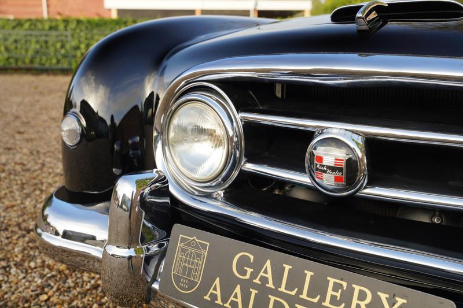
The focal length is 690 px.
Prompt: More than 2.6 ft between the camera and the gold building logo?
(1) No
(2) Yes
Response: 2

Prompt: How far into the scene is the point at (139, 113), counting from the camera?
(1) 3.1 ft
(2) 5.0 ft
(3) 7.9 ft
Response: 2

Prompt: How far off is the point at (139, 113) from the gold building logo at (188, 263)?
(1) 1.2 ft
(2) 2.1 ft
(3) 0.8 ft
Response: 1

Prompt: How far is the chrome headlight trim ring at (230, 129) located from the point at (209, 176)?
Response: 0.3 ft

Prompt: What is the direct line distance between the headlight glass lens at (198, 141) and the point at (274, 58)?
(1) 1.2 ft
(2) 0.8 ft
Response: 2

